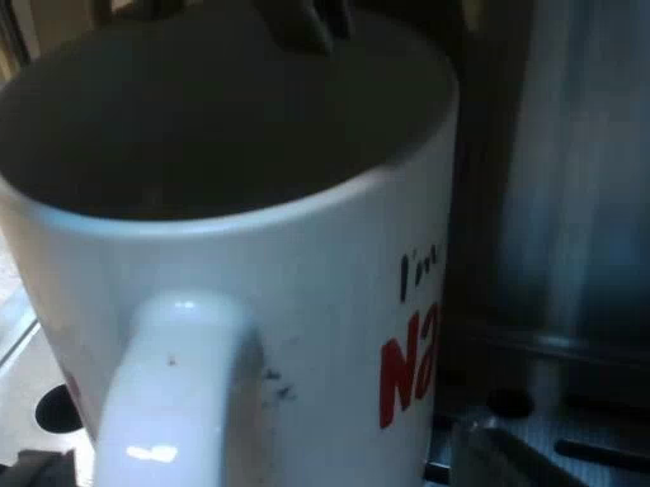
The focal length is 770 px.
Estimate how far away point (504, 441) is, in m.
0.110
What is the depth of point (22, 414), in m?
0.215
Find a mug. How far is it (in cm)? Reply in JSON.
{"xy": [216, 349], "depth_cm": 10.5}
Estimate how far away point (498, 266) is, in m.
0.199
